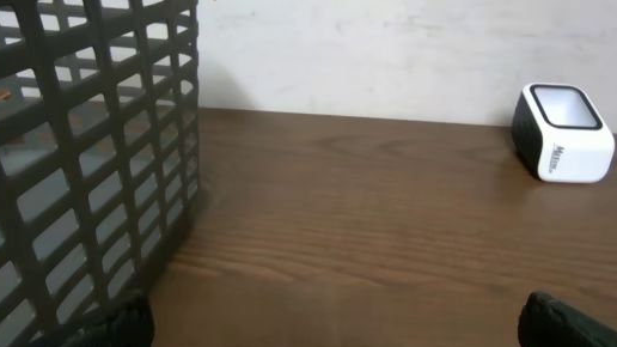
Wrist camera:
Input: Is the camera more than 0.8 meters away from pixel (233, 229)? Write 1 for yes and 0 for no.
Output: 0
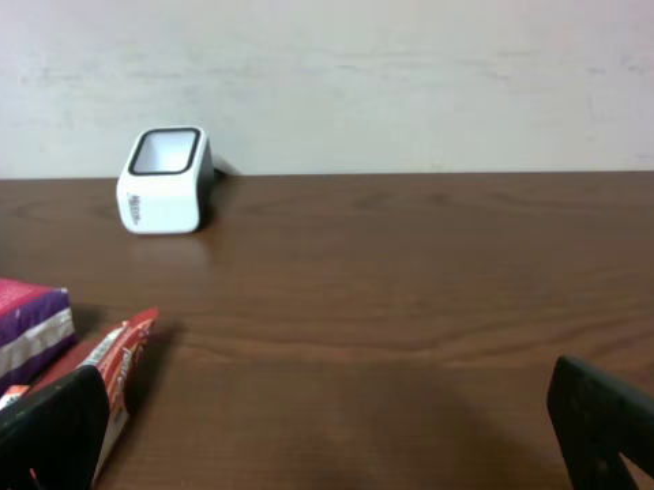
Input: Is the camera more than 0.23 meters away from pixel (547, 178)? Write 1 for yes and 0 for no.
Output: 1
